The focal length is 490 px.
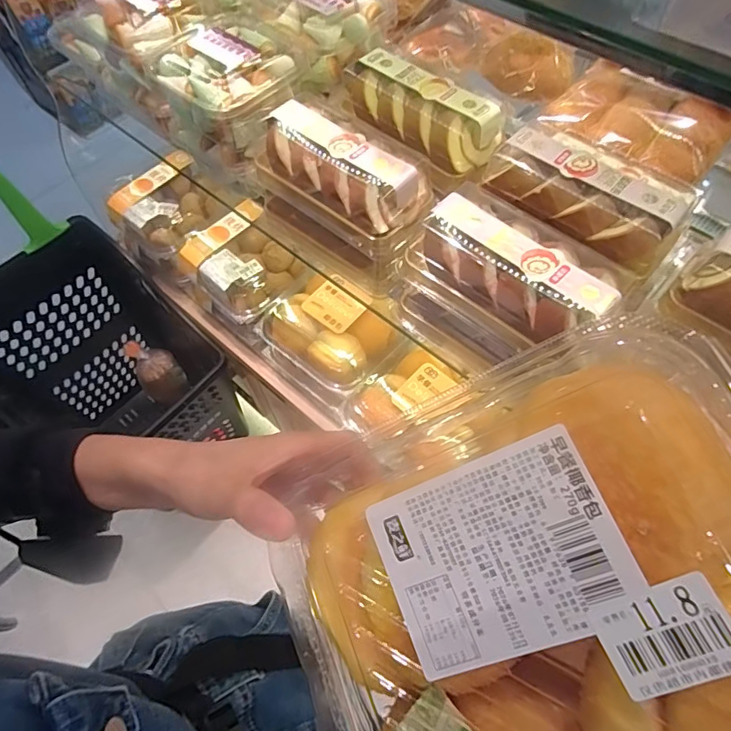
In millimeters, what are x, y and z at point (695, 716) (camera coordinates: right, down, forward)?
(109, 116, 162)

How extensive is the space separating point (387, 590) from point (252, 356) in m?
0.798

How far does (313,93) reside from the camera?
0.664 m

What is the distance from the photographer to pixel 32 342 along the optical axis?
1126 millimetres

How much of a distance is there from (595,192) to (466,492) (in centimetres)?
40.2

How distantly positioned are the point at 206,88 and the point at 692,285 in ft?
1.787

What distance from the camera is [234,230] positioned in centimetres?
89.1

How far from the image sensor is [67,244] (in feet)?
3.453

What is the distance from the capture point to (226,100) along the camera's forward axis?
54.6cm

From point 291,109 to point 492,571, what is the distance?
53.5 centimetres

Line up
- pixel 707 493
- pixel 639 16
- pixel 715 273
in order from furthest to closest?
1. pixel 715 273
2. pixel 639 16
3. pixel 707 493

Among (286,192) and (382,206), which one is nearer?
(382,206)

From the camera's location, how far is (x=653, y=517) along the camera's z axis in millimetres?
173

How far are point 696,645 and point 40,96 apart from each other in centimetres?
270.9

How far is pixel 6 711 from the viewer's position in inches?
8.25

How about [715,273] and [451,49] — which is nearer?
[715,273]

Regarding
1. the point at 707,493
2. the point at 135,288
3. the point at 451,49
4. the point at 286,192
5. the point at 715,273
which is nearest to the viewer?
the point at 707,493

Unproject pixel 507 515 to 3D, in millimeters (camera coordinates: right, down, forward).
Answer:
(54, 57, 186)

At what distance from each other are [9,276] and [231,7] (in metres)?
0.731

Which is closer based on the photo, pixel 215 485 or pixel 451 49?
pixel 215 485

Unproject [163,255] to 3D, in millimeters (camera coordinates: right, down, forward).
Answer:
(-391, -213, 943)

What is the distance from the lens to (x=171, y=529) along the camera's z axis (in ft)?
4.492

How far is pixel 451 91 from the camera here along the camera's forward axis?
1.774ft
